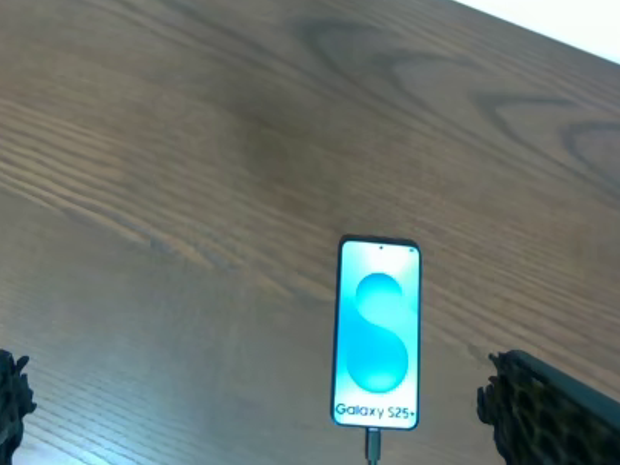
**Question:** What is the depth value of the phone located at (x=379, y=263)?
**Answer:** 44.7 centimeters

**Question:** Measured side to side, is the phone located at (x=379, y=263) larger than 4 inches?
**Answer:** no

